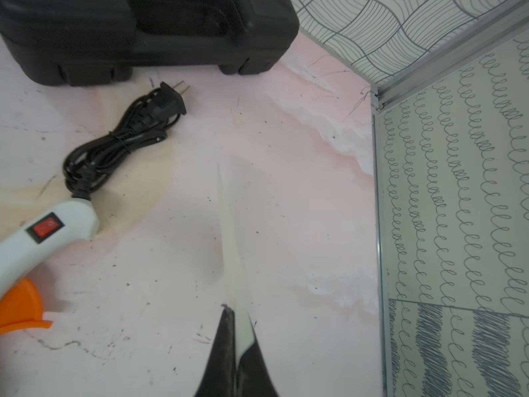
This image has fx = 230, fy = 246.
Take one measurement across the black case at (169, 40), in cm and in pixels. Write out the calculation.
True span ≈ 21.9 cm
Edges: (4, 40), (292, 40)
Apparent span = 292 − 4 = 288 px
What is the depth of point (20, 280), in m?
0.13
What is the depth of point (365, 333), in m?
0.24
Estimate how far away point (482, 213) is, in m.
0.27
